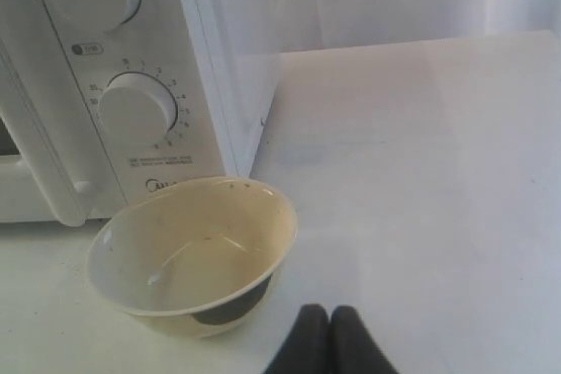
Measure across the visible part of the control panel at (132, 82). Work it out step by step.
Physical span ≈ 7.6 cm
Edge pixels: (85, 98), (196, 62)
Apparent span = √((196 − 85)² + (98 − 62)²) = 117 px
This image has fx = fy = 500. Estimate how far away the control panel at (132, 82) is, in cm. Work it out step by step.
Distance from the camera = focal length × physical span ÷ apparent span = 500 × 7.6 ÷ 117 = 32.5 cm
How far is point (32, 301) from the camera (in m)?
0.34
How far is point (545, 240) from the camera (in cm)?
35.0
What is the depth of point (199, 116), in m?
0.33
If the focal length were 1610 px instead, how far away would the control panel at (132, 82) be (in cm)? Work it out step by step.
Distance from the camera = focal length × physical span ÷ apparent span = 1610 × 7.6 ÷ 117 = 104.6 cm
